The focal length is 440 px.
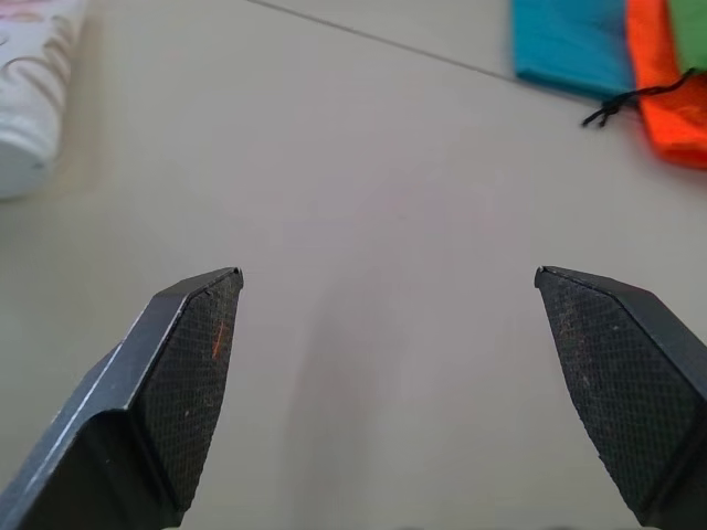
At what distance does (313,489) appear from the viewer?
0.122 metres

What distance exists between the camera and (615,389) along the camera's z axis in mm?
71

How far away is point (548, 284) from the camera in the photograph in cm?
9.8

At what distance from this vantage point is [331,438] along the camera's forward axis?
13.3cm

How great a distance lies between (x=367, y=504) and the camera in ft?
0.400

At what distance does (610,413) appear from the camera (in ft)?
0.237

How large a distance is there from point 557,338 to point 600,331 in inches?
0.66

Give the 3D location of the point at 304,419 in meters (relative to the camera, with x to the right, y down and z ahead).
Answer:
(-0.014, 0.048, 0.135)

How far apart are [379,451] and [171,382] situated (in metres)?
0.087

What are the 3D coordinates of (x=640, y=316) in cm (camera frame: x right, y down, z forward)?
(4.6, 0.8, 6.9)

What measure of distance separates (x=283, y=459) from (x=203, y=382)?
0.062 metres

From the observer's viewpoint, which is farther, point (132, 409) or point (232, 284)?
point (232, 284)

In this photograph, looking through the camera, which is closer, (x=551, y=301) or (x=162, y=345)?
(x=162, y=345)

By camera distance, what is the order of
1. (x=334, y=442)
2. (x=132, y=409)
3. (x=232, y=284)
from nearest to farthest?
(x=132, y=409)
(x=232, y=284)
(x=334, y=442)

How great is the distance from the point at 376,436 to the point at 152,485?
0.085m

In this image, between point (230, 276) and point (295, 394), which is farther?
point (295, 394)

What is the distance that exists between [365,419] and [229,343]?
0.066 meters

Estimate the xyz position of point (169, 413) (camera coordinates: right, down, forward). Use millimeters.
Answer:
(-26, 22, 63)

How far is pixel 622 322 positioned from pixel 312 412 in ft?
0.309

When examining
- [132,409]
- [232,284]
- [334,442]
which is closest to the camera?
[132,409]

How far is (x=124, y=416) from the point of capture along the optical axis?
0.181 ft

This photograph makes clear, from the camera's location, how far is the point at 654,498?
6.3cm

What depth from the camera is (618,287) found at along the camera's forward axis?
78mm
